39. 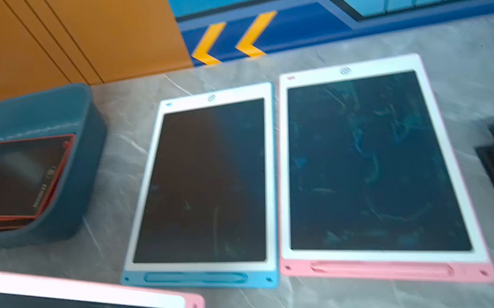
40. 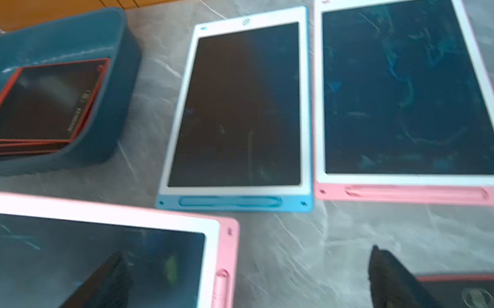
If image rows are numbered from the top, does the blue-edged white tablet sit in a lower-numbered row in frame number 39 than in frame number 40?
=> no
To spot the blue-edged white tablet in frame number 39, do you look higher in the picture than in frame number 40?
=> no
